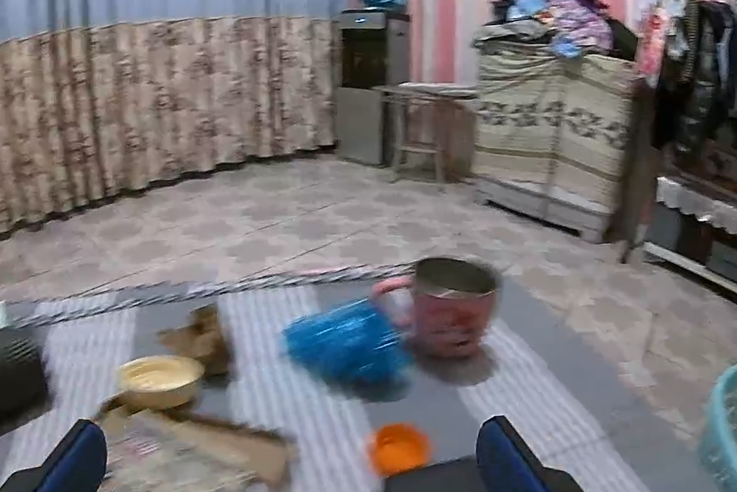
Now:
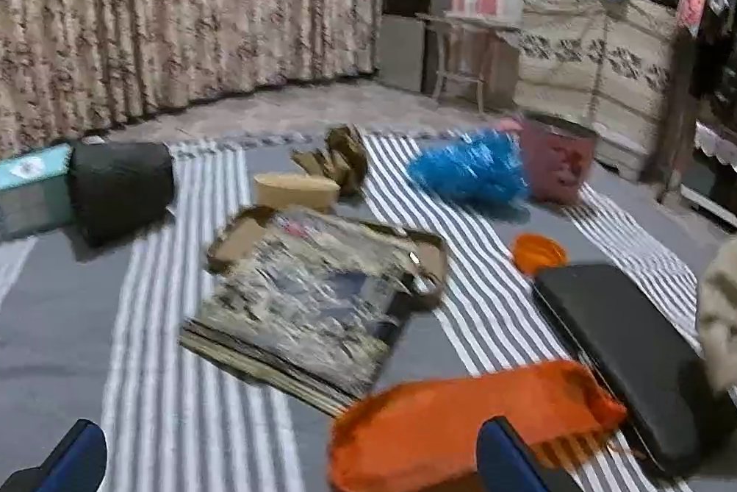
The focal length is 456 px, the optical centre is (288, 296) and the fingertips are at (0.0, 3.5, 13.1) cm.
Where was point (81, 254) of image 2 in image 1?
out of view
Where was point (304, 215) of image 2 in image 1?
[144, 429]
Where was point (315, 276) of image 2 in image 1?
out of view
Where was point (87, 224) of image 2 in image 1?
out of view
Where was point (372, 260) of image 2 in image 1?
[201, 484]
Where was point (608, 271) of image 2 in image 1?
[467, 469]
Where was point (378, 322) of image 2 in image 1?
out of view
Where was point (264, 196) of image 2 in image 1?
[126, 391]
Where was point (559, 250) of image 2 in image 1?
[422, 442]
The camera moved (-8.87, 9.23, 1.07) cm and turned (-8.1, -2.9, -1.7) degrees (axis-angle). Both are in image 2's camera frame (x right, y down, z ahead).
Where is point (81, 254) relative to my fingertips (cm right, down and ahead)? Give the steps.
In image 1: out of view, so can't triangulate
Depth: about 30.1 cm
Right of the camera: about -14.8 cm
Down from the camera: about -3.0 cm
From the fingertips = (right, down, depth) - fingertips = (-14.8, -3.0, 30.1) - (0.0, 3.5, 13.1) = (-14.8, -6.5, 17.0) cm
Between the fingers? no
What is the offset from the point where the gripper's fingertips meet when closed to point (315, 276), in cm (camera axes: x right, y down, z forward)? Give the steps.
In image 1: out of view, so can't triangulate
Depth: about 23.7 cm
Right of the camera = (x - centre x) * depth / focal length = (315 - 288) * 23.7 / 456 = 1.4 cm
Down from the camera = (y - centre y) * depth / focal length = (276 - 296) * 23.7 / 456 = -1.0 cm
From the fingertips = (right, down, depth) - fingertips = (1.4, -1.0, 23.7) - (0.0, 3.5, 13.1) = (1.4, -4.5, 10.6) cm
Between the fingers? no
